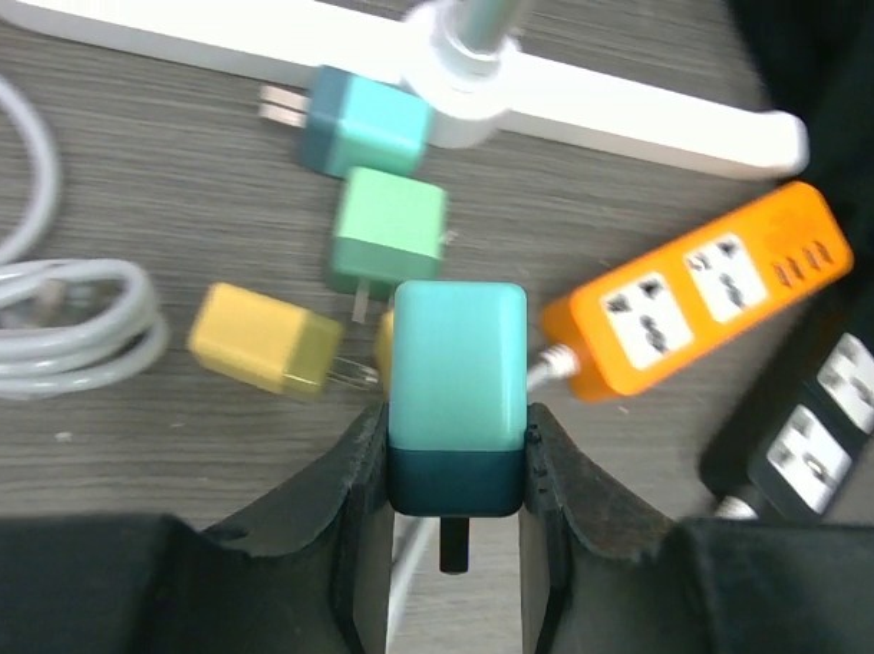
When a scanner sweeps this picture from top to bottom, does it reach the teal plug @ (363, 121) earlier than the yellow plug @ (267, 343)? Yes
Which side of the yellow plug @ (267, 343) do I nudge, right or left, so it ends up closer to the middle of the image? Left
